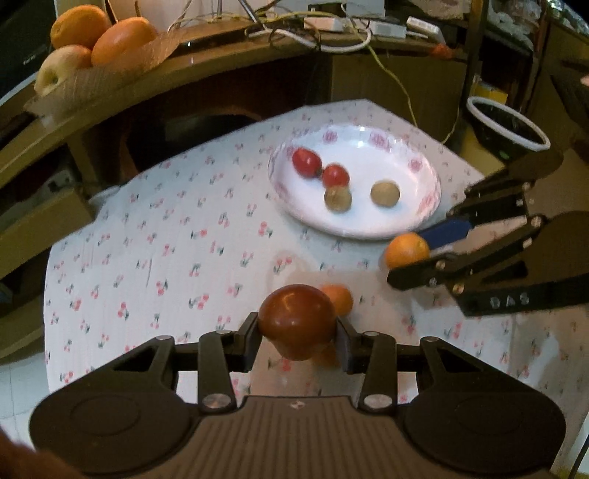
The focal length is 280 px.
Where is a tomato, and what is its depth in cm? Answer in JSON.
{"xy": [297, 320], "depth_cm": 12.7}
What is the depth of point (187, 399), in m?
0.17
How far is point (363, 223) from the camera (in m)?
0.26
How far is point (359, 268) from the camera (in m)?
0.24
